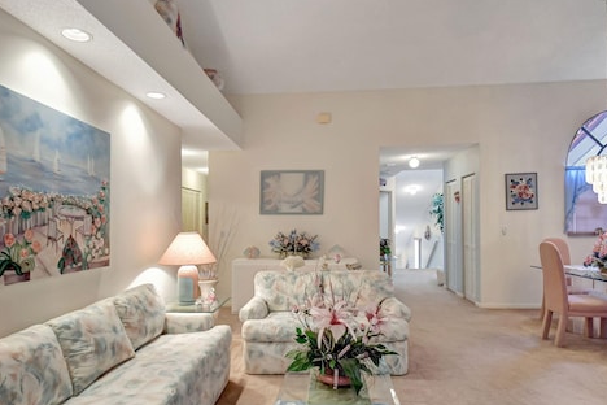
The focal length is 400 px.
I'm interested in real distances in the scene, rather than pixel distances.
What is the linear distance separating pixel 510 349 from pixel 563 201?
2.85 metres

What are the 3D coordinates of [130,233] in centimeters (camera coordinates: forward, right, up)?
(329, -144, -26)

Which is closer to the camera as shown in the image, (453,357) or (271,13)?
(453,357)

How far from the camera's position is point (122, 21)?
231 centimetres

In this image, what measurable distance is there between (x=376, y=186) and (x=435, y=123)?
1239 mm

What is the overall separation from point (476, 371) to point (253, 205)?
3.70m

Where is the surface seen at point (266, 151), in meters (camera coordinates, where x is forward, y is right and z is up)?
(5.97, -0.56, 0.76)

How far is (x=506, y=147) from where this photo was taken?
18.8 ft

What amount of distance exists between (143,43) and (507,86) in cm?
512

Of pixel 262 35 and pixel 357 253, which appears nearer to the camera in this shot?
pixel 262 35

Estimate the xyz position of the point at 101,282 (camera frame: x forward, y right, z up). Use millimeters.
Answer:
(2853, -1455, -577)

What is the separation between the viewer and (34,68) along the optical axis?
220 centimetres

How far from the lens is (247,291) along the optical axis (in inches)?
208

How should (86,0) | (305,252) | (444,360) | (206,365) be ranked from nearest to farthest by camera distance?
(86,0) → (206,365) → (444,360) → (305,252)

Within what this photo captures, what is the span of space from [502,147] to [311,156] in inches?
108

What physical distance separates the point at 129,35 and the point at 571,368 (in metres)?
4.23

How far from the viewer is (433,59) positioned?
207 inches

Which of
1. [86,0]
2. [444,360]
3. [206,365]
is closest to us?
[86,0]

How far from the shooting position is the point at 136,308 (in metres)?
2.69

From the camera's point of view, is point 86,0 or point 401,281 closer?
point 86,0

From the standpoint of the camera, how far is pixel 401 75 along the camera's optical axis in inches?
220

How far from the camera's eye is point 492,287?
5661 millimetres

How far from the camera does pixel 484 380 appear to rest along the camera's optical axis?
3108mm
